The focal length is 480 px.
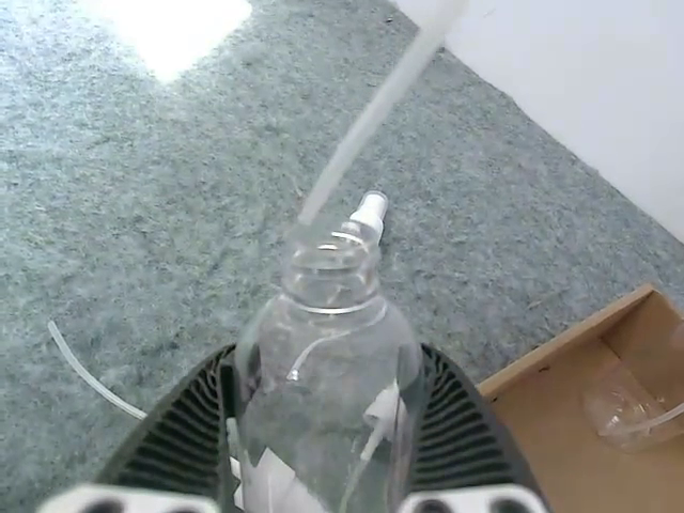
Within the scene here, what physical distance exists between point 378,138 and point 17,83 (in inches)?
11.22

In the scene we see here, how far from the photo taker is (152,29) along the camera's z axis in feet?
1.44

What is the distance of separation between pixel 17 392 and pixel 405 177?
0.30 metres

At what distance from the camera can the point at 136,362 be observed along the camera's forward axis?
0.857 feet

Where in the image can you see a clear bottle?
[325,373]

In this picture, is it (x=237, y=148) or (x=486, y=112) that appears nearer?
(x=237, y=148)

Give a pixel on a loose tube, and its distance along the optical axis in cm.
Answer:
[89, 378], 25.1 cm

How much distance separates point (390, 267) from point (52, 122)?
264 mm

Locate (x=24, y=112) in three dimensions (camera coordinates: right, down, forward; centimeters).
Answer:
(-23.5, -10.4, 34.5)

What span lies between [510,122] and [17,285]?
1.474 ft

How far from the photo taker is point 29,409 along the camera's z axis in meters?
0.24

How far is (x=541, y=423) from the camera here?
0.30 m

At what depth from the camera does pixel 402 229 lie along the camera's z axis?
370mm

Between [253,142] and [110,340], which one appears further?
[253,142]

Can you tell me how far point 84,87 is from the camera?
37.6 centimetres

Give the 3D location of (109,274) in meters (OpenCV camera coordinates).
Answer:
(-0.145, 0.010, 0.289)

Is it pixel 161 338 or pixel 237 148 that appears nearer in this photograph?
pixel 161 338

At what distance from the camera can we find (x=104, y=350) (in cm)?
26.2

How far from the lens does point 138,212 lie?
320 mm
